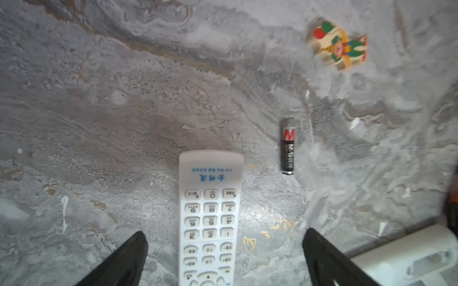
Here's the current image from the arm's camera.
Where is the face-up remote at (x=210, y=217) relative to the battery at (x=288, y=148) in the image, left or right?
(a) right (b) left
(b) left

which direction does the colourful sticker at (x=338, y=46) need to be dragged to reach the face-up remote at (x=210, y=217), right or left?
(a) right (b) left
(b) left

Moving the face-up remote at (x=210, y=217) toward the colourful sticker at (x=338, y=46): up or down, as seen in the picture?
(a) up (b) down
(a) up

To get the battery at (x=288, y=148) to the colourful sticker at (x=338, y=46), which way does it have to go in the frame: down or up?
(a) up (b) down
(a) up

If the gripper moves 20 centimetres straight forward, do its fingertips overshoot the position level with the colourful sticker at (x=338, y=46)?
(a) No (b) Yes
(b) Yes

